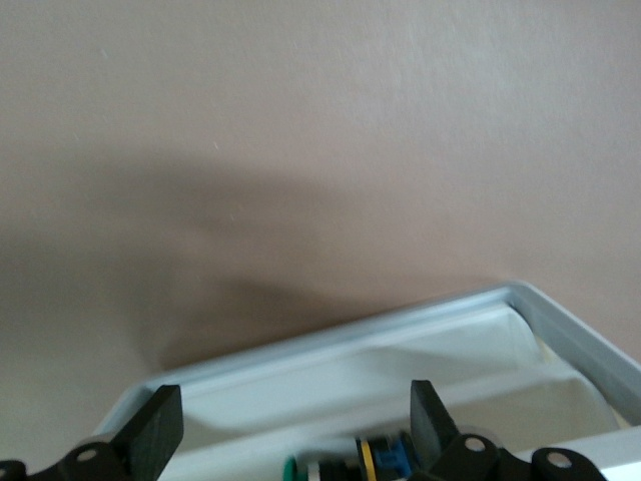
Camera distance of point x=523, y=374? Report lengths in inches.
7.2 in
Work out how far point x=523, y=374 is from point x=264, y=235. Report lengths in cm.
16.4 cm
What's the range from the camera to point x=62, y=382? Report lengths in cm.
29.0 cm
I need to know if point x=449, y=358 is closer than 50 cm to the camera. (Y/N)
Y
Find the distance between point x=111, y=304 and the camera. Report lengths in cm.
26.9 cm
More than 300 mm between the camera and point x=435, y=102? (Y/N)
N
